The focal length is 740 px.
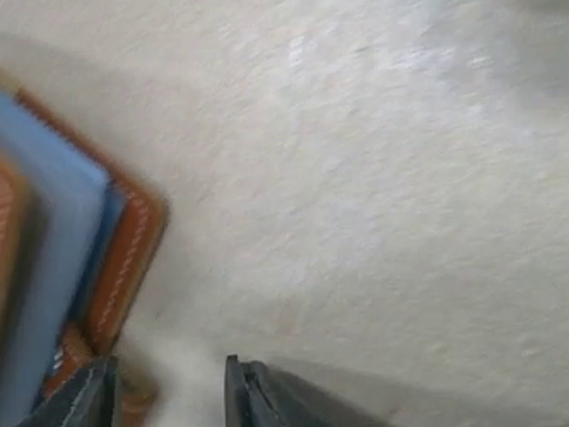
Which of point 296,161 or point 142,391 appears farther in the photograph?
point 142,391

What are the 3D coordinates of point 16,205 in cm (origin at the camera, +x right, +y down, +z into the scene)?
(-5.4, -0.2, 14.4)

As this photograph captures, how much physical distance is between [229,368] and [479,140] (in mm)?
66

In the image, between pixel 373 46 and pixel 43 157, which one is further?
pixel 43 157

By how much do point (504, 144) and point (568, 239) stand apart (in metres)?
0.018

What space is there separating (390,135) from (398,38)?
0.017m

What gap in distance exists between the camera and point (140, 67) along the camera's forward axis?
16.7 centimetres

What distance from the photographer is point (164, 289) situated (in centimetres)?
16.9

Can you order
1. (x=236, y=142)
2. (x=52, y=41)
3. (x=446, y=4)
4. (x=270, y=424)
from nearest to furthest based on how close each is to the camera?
(x=270, y=424) → (x=446, y=4) → (x=236, y=142) → (x=52, y=41)

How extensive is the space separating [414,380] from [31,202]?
0.275ft

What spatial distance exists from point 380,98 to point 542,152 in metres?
0.029

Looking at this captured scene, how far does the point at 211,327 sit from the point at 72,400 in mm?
57

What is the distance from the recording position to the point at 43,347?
0.171m

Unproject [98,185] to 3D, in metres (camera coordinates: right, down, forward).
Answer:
(-0.042, -0.006, 0.162)

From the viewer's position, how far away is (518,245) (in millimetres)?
129

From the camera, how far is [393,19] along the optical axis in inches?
5.35

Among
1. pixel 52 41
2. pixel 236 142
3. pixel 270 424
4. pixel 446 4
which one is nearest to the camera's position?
pixel 270 424

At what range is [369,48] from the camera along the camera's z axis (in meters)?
0.139

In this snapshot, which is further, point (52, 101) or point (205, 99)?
point (52, 101)

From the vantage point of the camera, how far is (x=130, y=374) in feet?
0.582

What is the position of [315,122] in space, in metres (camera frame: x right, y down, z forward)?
(0.005, -0.018, 0.146)

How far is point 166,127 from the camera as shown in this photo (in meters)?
0.164

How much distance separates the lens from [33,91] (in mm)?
186
